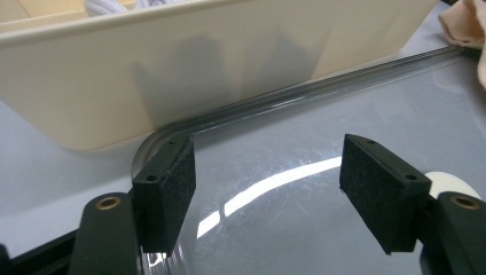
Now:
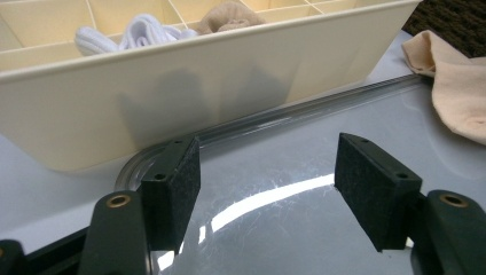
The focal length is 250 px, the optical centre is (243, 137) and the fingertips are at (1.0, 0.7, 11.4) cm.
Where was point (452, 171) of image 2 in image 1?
out of view
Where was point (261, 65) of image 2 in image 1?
[289, 32]
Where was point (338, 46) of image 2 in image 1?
[375, 11]
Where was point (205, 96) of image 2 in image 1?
[227, 68]
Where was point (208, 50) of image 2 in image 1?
[230, 12]
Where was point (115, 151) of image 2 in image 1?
[132, 129]
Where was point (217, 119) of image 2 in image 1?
[238, 95]
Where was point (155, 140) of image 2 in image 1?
[173, 117]
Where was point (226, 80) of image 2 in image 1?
[249, 50]
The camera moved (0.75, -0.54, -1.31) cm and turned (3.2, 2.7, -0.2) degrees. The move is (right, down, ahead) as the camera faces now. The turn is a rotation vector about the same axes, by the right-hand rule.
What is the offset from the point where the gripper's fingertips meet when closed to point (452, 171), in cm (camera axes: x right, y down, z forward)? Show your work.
Match in image 1: out of view, so can't triangulate
Estimated depth ~ 17.8 cm
Right of the camera ~ 15.1 cm
Down from the camera ~ 2.5 cm
From the fingertips = (right, down, depth) - fingertips = (15.1, 2.5, 17.8) - (1.0, 0.7, 11.4) = (14.1, 1.8, 6.4) cm
Between the fingers? no
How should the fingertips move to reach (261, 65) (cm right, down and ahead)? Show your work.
Match in image 1: (289, 32)
Lens distortion: small
Without the rotation = (289, 32) rotated by (-3.2, -2.7, 0.2) degrees = (276, 49)
Parallax in y = 49 - 65 = -16 px
Pixels from centre = 49 - 137 = -88 px
Depth = (focal length * move down - pixels from centre * move ahead) / parallax = (250 * (-0.54) - (-88) * (-1.31)) / (-16) = (-135 - 115.28) / (-16) = -250.28 / (-16) = 15.6 cm
Right of the camera = (x - centre x) * depth / focal length = (261 - 243) * 15.6 / 250 = 1.1 cm
Down from the camera = (y - centre y) * depth / focal length = (65 - 137) * 15.6 / 250 = -4.5 cm
From the fingertips = (right, down, depth) - fingertips = (1.1, -4.5, 15.6) - (1.0, 0.7, 11.4) = (0.1, -5.2, 4.2) cm
Between the fingers? no
